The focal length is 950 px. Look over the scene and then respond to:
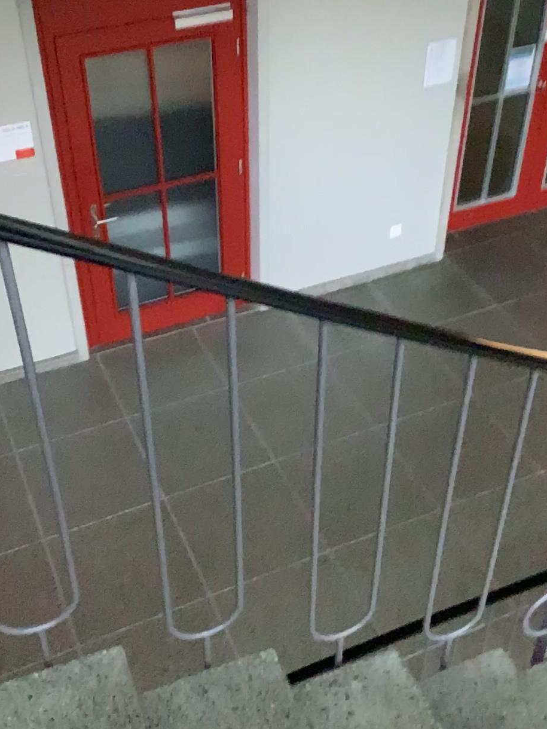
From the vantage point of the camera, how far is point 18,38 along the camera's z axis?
186 inches

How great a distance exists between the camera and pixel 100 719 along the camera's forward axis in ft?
5.35

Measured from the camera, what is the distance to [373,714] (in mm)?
2000

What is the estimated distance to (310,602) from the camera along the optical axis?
2.23 m

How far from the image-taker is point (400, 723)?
2.01 metres

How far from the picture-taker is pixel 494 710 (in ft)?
7.15

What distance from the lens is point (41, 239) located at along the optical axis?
1023 mm

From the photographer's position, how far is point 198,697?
6.05 ft
